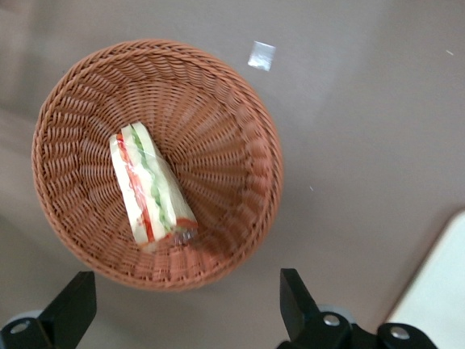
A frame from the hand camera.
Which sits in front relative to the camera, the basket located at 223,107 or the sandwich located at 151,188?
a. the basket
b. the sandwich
b.

